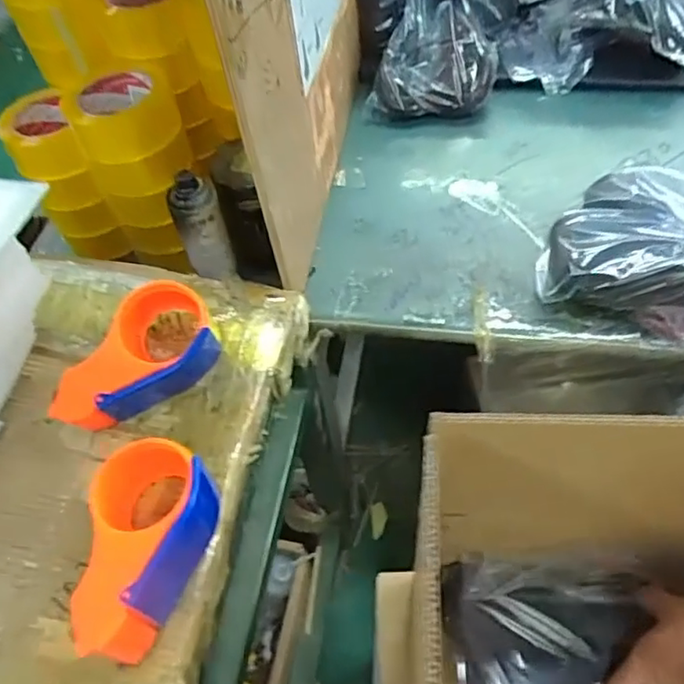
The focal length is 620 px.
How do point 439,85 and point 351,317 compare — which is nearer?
point 351,317

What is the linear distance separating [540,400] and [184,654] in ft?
1.567

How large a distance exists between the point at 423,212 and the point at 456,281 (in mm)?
123

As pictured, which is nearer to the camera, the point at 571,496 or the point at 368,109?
the point at 571,496

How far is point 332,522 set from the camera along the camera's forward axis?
45.56 inches

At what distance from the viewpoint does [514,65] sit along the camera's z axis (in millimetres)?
950

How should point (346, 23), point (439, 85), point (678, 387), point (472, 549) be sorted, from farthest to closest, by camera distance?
point (439, 85)
point (346, 23)
point (678, 387)
point (472, 549)

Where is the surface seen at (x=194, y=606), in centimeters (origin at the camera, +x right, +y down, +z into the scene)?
(-11.2, 20.2, 47.5)

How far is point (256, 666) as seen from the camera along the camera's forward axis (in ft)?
3.786

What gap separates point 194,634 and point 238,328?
27.3 centimetres

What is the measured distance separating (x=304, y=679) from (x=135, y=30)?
1.035 meters

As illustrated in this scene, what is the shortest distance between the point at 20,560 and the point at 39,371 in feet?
0.614

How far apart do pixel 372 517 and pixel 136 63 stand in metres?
0.957

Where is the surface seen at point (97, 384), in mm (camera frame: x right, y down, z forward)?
(-209, 37, 534)

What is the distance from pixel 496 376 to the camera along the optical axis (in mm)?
724

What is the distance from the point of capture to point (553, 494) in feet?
1.523

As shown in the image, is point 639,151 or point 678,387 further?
point 639,151

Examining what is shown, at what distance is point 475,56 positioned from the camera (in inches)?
35.46

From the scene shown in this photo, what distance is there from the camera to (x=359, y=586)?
126.9cm

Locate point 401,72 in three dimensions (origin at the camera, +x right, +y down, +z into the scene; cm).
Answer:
(8.5, -38.5, 89.1)

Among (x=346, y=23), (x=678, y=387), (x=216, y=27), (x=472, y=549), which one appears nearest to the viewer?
(x=216, y=27)

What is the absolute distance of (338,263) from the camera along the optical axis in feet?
2.483

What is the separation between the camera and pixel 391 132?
36.04 inches
